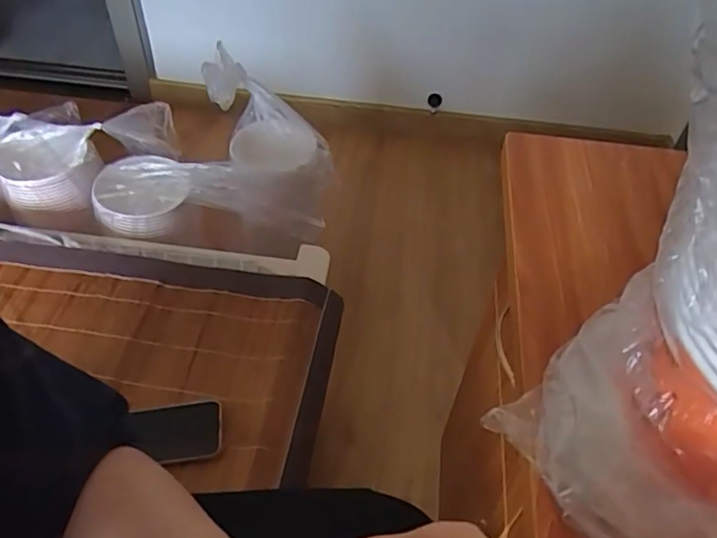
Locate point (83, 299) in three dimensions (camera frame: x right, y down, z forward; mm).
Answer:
(-392, 43, 818)

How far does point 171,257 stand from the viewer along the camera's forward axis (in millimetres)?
893

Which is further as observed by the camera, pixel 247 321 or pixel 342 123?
pixel 342 123

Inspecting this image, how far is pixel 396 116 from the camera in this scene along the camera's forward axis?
5.688 ft

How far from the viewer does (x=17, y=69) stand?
1.874 meters

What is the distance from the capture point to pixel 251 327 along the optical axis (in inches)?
31.19

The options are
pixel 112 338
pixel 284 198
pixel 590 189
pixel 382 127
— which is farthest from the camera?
pixel 382 127

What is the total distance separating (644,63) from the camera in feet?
4.490

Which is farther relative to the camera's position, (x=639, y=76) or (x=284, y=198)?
(x=639, y=76)

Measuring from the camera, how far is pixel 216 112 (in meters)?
1.840

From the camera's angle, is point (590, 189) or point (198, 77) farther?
point (198, 77)

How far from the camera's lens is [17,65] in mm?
1875

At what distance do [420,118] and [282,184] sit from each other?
823mm

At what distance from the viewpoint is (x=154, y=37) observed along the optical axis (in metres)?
1.772

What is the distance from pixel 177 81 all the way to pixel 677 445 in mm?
1837

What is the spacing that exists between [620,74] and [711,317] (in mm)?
1409

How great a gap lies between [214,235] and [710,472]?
3.228ft

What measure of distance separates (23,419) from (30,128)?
92.3 centimetres

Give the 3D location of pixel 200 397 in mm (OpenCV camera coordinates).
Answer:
(-202, 164, 733)

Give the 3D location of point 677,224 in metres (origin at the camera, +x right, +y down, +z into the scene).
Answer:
(0.136, -0.019, 0.244)

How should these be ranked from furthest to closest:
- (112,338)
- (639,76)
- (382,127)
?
1. (382,127)
2. (639,76)
3. (112,338)

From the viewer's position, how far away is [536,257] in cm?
49.1

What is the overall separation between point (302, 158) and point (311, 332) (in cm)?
39.0
